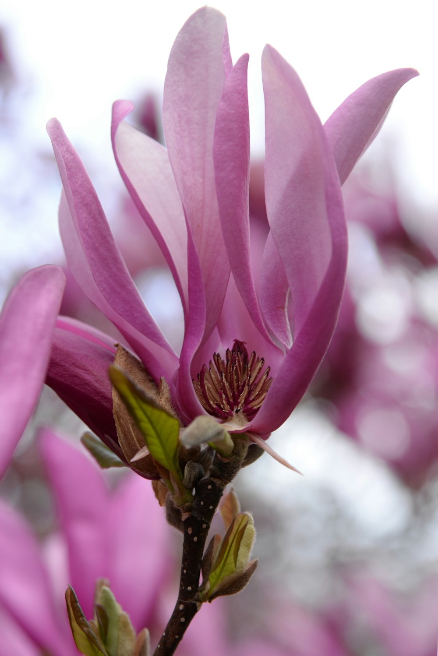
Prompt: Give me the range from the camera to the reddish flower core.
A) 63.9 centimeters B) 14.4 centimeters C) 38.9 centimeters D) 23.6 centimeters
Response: D) 23.6 centimeters

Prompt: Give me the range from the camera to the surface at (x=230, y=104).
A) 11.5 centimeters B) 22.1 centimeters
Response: B) 22.1 centimeters

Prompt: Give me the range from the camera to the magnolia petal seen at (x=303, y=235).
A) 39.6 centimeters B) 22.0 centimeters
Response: B) 22.0 centimeters

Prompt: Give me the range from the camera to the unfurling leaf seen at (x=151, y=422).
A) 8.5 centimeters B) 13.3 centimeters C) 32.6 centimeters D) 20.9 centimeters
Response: D) 20.9 centimeters

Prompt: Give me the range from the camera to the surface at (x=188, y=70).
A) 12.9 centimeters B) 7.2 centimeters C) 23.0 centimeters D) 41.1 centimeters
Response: C) 23.0 centimeters

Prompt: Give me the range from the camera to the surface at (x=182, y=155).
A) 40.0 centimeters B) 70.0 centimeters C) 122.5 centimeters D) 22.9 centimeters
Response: D) 22.9 centimeters

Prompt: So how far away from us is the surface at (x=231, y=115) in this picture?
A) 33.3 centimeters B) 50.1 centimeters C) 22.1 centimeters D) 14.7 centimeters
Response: C) 22.1 centimeters

